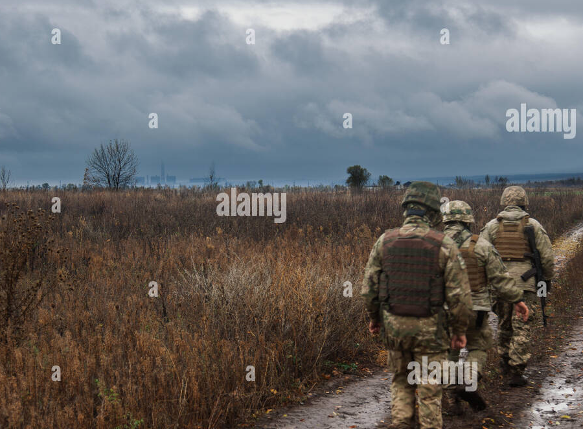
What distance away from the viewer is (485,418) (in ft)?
19.3

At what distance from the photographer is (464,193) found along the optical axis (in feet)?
123

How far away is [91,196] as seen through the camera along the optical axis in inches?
865

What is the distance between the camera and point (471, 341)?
6268 mm

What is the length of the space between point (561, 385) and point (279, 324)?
3540 mm

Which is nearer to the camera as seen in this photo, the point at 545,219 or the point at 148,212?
the point at 148,212

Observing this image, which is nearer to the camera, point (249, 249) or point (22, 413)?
point (22, 413)

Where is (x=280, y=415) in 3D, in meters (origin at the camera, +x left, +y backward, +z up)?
(0.12, -5.98, -2.15)

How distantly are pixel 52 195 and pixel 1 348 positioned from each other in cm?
1783

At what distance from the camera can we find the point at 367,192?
30843 millimetres

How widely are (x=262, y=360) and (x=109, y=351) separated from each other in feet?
5.94

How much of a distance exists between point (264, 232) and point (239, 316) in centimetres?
941

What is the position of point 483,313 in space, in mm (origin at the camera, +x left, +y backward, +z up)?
(-2074, -6261, -1083)

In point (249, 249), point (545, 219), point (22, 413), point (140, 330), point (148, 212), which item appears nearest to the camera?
point (22, 413)

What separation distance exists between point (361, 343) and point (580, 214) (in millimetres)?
34621

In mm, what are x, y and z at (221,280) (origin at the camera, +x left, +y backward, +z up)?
(1081, -8670, -1020)

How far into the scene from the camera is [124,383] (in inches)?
221

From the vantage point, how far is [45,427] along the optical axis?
14.7ft

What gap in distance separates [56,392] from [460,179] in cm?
4984

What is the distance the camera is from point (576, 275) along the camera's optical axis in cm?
1435

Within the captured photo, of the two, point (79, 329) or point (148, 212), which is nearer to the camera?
point (79, 329)

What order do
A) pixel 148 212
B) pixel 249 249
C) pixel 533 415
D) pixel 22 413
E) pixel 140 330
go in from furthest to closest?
1. pixel 148 212
2. pixel 249 249
3. pixel 140 330
4. pixel 533 415
5. pixel 22 413

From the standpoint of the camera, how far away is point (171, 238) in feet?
48.3
